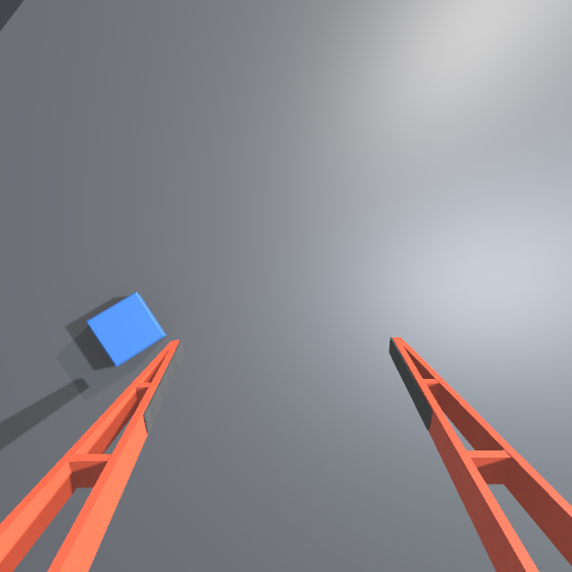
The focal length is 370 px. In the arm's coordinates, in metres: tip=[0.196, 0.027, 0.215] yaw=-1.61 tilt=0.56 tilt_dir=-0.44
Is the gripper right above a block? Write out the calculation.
Block: pixel (126, 329)
Spot straight below the gripper: (242, 340)
Error right in the image: about -0.076 m
Error up in the image: about 0.009 m
Image right, in the arm's axes = (cos(yaw), sin(yaw)) = (cos(-1.61), sin(-1.61)) = (-0.039, -0.999)
Image up, in the arm's axes = (-sin(yaw), cos(yaw)) = (0.999, -0.039)
Move = error right * image right + error up * image up = -0.076 * (-0.039, -0.999) + 0.009 * (0.999, -0.039) = (0.012, 0.076) m
New position = tip + move = (0.196, 0.027) + (0.012, 0.076) = (0.208, 0.103) m
Distance to move = sqrt(0.012^2 + 0.076^2) = 0.077 m
Lined up (within 0.02 m)? 0.077 >= 0.02, so no
